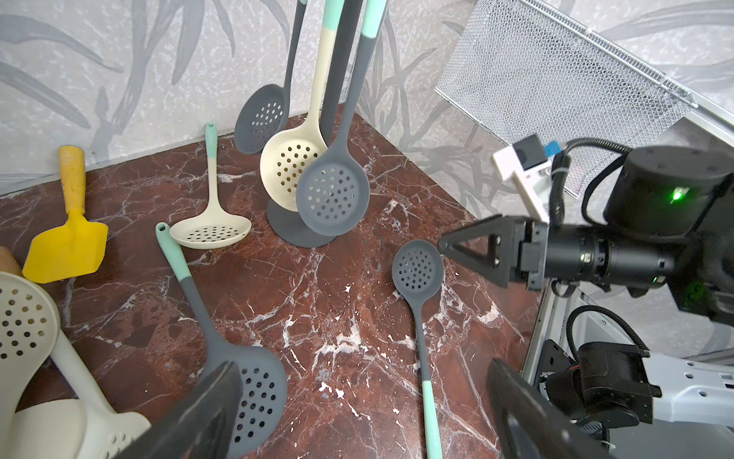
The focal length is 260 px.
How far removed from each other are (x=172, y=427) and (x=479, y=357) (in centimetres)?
48.0

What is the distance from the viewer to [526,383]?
0.079 m

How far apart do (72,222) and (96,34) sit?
0.233 m

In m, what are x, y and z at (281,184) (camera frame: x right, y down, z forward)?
(-0.115, -0.057, 0.356)

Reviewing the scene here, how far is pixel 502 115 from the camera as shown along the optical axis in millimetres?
562

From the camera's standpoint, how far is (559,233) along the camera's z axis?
261 mm

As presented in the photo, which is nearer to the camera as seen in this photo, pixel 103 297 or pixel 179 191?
pixel 103 297

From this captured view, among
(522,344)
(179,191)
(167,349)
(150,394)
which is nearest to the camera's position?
(150,394)

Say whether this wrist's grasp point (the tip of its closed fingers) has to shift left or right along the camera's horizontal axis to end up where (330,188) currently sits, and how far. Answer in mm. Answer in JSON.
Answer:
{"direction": "left", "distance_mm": 48}

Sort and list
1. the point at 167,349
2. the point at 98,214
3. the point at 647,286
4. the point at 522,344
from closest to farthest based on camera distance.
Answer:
the point at 647,286, the point at 167,349, the point at 98,214, the point at 522,344

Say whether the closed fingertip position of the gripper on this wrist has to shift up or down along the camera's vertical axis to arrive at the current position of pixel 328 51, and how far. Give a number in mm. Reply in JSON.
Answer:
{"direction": "up", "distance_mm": 212}

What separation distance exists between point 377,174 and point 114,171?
488 millimetres

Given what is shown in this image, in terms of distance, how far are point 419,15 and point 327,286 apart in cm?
62.1

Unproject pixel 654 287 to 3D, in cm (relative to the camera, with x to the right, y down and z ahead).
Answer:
(27.4, 5.2, 24.3)

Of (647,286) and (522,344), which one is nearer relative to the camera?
(647,286)

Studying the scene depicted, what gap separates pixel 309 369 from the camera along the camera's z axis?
34.6 centimetres

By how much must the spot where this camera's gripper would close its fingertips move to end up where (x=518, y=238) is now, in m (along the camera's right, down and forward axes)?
(0.152, -0.041, 0.159)

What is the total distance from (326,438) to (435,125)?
2.211 feet

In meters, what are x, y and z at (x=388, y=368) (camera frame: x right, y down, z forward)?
(0.035, 0.194, 0.382)

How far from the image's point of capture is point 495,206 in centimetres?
68.7

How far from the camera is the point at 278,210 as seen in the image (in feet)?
1.534

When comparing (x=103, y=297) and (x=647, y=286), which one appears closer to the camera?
(x=647, y=286)

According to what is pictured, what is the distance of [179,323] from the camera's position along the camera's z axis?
32.6 cm

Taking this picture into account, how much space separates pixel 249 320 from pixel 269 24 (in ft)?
1.672

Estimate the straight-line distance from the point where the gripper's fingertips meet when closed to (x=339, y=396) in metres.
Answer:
0.292

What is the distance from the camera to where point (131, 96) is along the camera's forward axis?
0.408m

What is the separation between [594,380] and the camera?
0.348m
